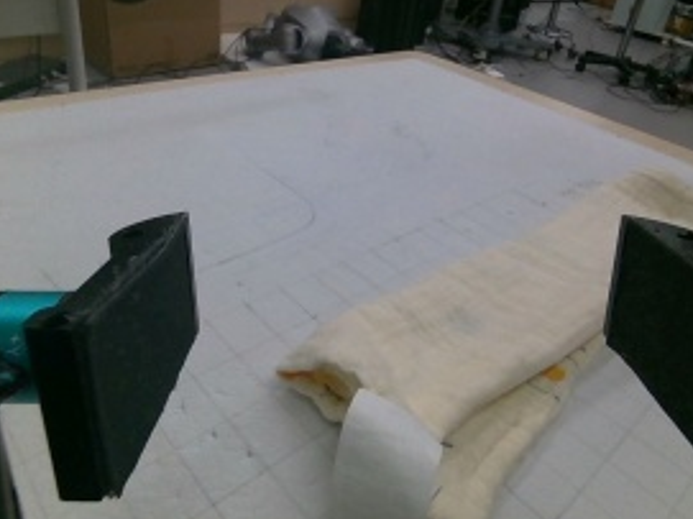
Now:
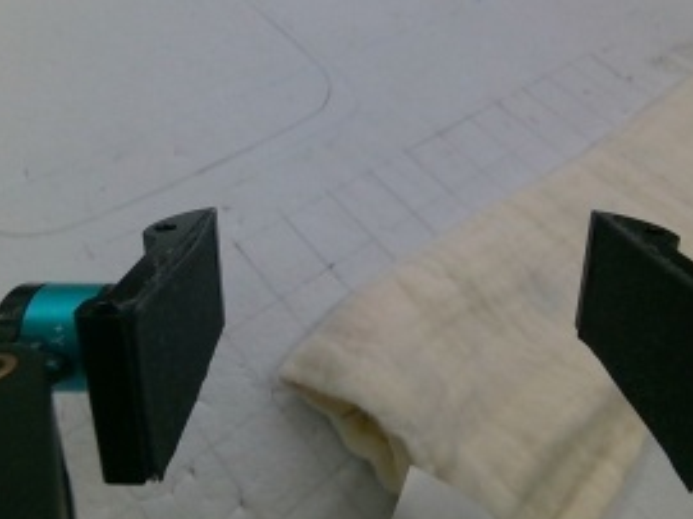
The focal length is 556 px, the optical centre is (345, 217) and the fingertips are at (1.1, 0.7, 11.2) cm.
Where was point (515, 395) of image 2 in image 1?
[443, 376]
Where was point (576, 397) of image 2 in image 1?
[487, 375]
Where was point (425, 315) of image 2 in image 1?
[378, 330]
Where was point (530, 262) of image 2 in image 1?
[456, 302]
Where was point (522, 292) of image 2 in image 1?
[450, 320]
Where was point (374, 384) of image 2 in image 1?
[339, 356]
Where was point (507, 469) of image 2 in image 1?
[435, 414]
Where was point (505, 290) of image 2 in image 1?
[437, 318]
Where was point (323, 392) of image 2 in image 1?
[306, 370]
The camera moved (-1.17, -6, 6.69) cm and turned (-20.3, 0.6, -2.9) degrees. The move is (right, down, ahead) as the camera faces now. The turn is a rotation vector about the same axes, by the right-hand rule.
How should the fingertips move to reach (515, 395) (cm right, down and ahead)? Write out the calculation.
Match in image 1: (443, 376)
Lens distortion: small
With the camera's turn undone = (443, 376) rotated by (20.3, -0.6, 2.9) degrees = (430, 179)
Shift in y = 179 - 395 = -216 px
Pixels from centre = 179 - 217 = -38 px
Depth = (focal length · move down - pixels from centre · move ahead) / shift = (556 · (-6) - (-38) · 6.69) / (-216) = (-3336 - (-254.22)) / (-216) = -3081.78 / (-216) = 14.3 cm
Right of the camera = (x - centre x) · depth / focal length = (515 - 345) · 14.3 / 556 = 4.4 cm
Down from the camera = (y - centre y) · depth / focal length = (395 - 217) · 14.3 / 556 = 4.6 cm
Offset = (right, down, depth) - fingertips = (4.4, 4.6, 14.3) - (1.1, 0.7, 11.2) = (3.3, 3.9, 3.1) cm
Is that point where the fingertips would close? no
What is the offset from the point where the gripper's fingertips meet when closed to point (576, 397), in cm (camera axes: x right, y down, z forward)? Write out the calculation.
Match in image 1: (487, 375)
Lens distortion: small
With the camera's turn undone = (487, 375) rotated by (20.3, -0.6, 2.9) degrees = (473, 180)
Shift in y = 180 - 397 = -217 px
Pixels from centre = 180 - 217 = -37 px
Depth = (focal length · move down - pixels from centre · move ahead) / shift = (556 · (-6) - (-37) · 6.69) / (-217) = (-3336 - (-247.53)) / (-217) = -3088.47 / (-217) = 14.2 cm
Right of the camera = (x - centre x) · depth / focal length = (576 - 345) · 14.2 / 556 = 5.9 cm
Down from the camera = (y - centre y) · depth / focal length = (397 - 217) · 14.2 / 556 = 4.6 cm
Offset = (right, down, depth) - fingertips = (5.9, 4.6, 14.2) - (1.1, 0.7, 11.2) = (4.8, 3.9, 3.0) cm
Is that point where the fingertips would close? no
